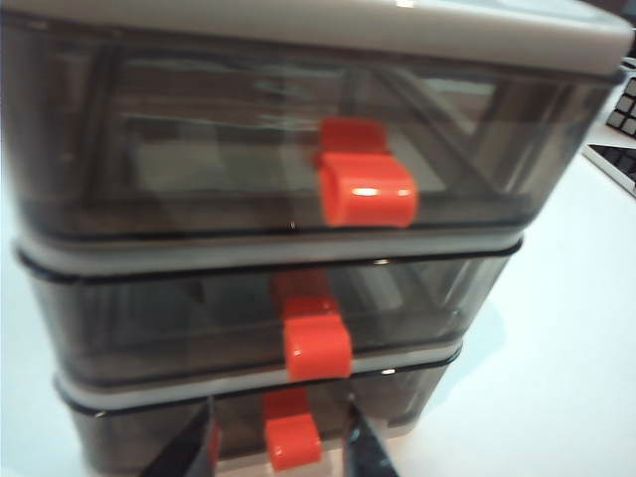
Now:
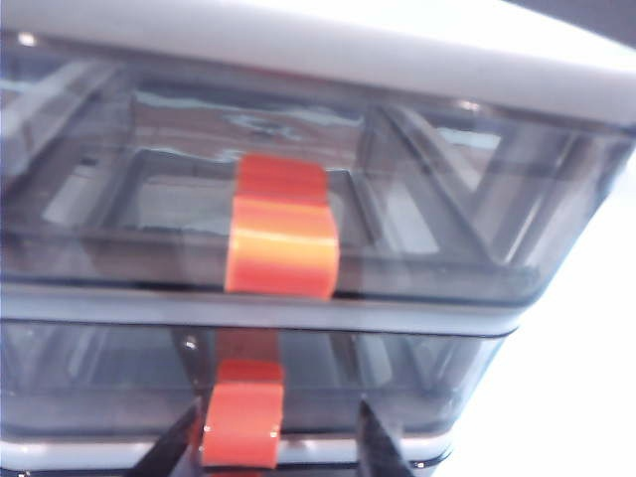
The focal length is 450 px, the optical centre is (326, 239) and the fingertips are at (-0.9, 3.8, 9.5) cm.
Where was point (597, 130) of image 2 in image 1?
[578, 79]
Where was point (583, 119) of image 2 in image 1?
[569, 71]
